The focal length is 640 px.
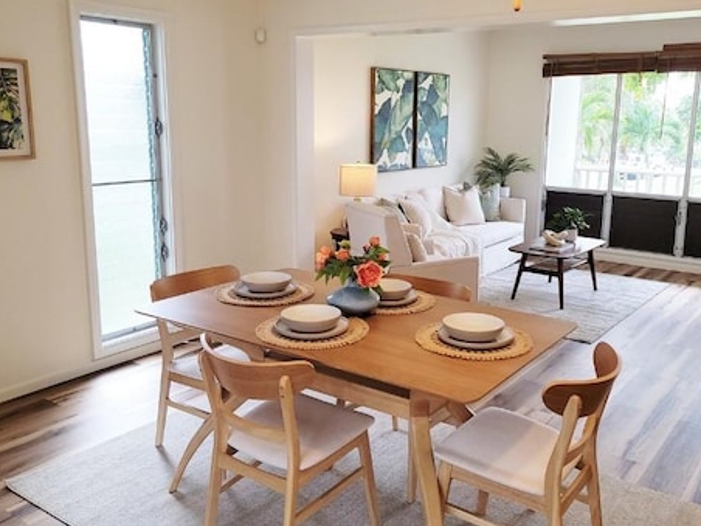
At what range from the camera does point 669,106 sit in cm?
661

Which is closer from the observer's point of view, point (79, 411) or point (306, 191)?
point (79, 411)

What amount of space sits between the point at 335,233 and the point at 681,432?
3248mm

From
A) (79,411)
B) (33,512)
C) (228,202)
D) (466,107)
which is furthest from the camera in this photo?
(466,107)

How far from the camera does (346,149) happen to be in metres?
5.88

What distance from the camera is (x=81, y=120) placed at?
3.64m

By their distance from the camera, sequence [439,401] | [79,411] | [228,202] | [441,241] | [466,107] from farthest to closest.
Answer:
[466,107] > [441,241] > [228,202] > [79,411] > [439,401]

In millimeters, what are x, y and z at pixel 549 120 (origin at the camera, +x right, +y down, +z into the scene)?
(2333, -1671, 7400)

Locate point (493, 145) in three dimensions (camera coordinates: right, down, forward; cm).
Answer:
(177, -146, 785)

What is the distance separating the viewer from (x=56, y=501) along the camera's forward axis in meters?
2.69

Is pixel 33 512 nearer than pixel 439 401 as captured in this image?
No

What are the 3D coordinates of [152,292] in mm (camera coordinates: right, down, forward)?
(-878, 129, 2920)

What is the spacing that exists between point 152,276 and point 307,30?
1.95 metres

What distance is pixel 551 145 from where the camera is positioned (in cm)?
748

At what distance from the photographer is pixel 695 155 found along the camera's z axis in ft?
21.4

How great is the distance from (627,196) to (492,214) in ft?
4.98

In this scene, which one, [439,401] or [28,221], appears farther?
[28,221]

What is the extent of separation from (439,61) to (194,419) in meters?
4.95

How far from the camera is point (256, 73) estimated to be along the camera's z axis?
182 inches

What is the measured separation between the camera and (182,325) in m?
2.46

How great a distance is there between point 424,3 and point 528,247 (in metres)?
2.55

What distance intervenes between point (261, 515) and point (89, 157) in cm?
226

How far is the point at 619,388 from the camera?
3763mm
